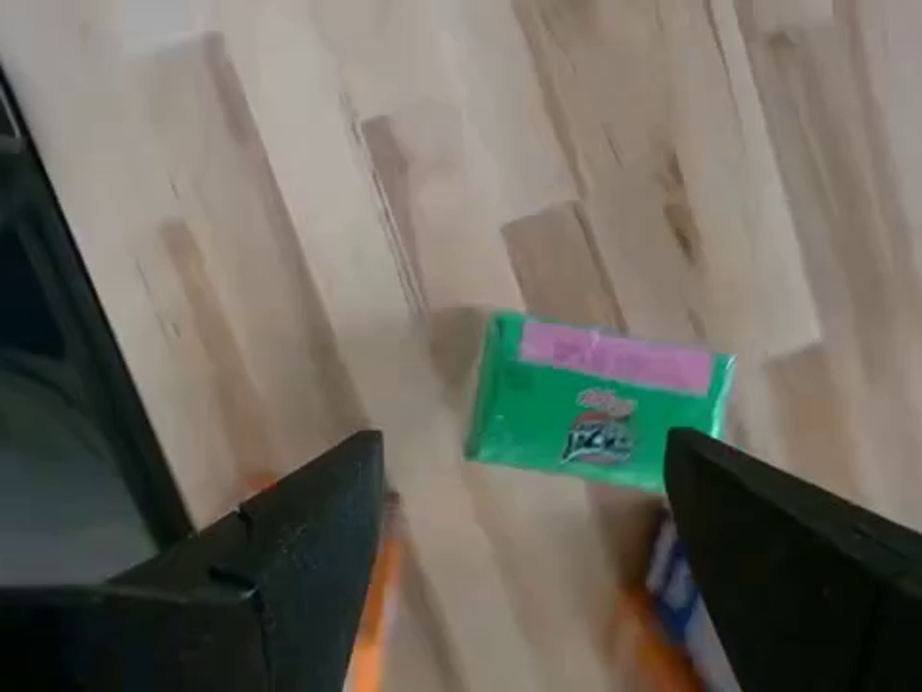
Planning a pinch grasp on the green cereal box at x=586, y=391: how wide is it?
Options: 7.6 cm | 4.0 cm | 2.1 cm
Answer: 4.0 cm
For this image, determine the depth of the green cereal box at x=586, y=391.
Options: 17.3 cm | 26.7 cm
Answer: 17.3 cm
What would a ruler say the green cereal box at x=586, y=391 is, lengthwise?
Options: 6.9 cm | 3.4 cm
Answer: 6.9 cm
